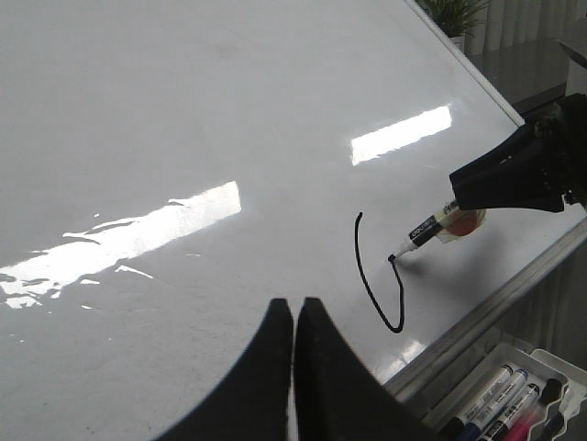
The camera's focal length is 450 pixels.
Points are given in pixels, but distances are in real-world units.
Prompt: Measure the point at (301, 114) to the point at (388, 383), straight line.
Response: It comes to 0.251 m.

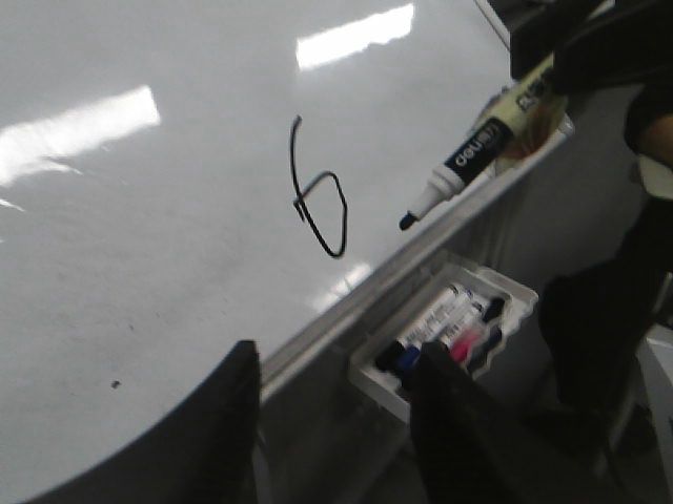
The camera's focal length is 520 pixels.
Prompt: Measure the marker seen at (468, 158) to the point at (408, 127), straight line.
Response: It comes to 0.236 m.

